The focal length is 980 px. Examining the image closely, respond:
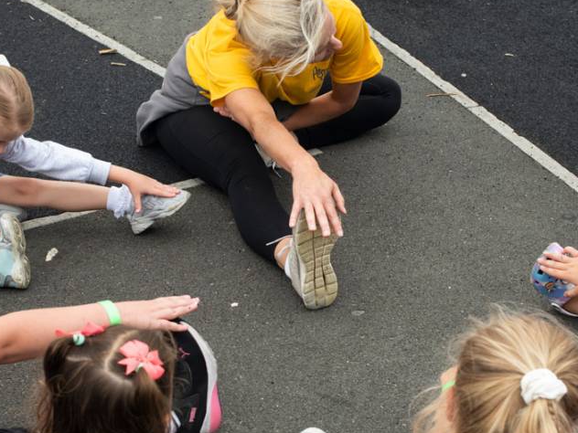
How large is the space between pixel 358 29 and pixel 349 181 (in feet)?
2.13

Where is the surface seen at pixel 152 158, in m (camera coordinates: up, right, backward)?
(0.23, -0.54, -3.85)

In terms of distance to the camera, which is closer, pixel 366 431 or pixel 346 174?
pixel 366 431

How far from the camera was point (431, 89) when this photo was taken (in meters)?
4.47

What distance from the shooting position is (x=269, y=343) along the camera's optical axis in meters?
2.98

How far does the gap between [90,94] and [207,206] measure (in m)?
0.94

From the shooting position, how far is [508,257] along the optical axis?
11.2 feet

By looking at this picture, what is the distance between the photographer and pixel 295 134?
3853 millimetres

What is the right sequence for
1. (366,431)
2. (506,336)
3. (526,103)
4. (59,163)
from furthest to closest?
(526,103), (59,163), (366,431), (506,336)

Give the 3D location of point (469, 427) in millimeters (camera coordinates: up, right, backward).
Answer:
(-422, 360, -1977)

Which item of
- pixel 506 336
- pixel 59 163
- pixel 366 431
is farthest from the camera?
pixel 59 163

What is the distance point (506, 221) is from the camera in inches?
142

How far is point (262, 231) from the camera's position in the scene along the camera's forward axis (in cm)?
327

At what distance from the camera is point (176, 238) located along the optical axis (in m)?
3.43

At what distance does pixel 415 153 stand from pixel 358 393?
1.46 metres

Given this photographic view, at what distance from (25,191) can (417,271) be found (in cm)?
137

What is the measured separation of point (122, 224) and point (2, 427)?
40.9 inches

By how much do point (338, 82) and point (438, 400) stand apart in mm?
1698

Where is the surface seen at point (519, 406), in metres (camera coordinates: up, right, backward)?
(-0.36, 0.44, -1.90)

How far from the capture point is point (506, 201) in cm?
373

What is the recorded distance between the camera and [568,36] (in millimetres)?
4979

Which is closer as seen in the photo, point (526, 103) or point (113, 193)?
point (113, 193)
